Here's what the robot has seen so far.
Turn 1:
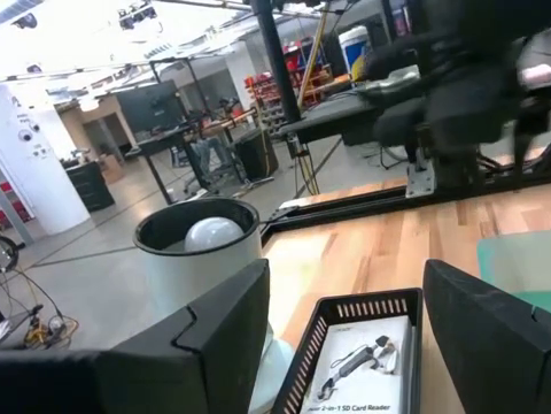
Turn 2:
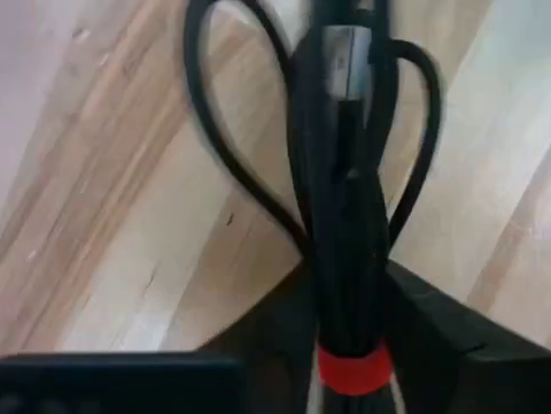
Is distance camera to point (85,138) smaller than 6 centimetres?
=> no
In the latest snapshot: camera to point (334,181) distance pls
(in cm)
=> 8.5 centimetres
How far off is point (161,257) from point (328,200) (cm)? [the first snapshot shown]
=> 53.4 centimetres
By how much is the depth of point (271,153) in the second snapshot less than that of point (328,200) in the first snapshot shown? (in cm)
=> 69.1 centimetres
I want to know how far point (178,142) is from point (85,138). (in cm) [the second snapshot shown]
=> 2.2 centimetres
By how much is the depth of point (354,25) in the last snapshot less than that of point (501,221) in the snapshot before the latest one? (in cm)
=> 45.6 centimetres
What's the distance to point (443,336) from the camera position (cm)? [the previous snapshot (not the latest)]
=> 8.8 centimetres
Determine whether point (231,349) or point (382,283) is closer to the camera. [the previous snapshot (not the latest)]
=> point (231,349)
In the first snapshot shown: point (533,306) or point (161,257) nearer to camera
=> point (533,306)
